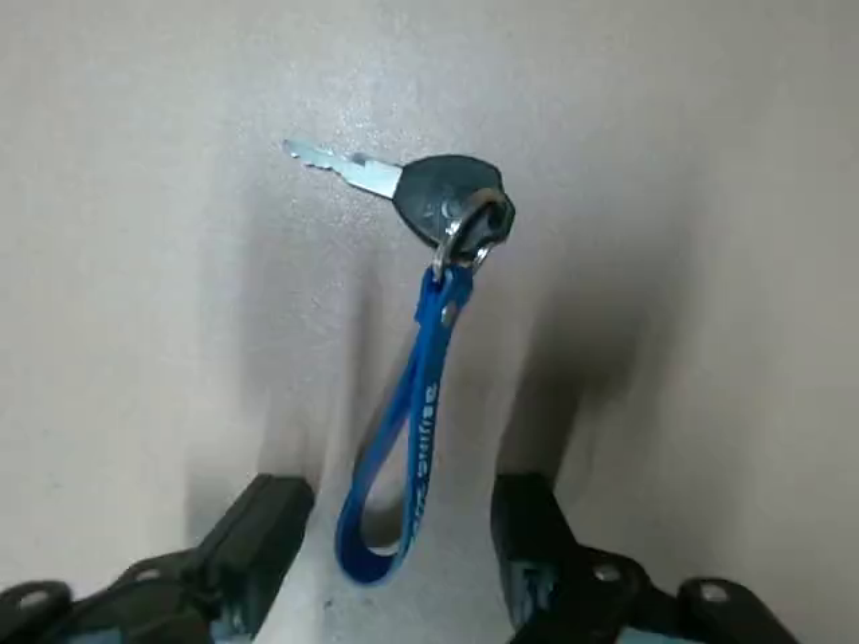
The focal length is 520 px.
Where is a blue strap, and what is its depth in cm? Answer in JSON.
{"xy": [416, 395], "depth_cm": 14.2}
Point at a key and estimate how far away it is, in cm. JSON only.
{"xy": [431, 188], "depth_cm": 14.1}
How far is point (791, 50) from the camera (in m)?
0.14
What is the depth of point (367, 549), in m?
0.16
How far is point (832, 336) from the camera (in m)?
0.15
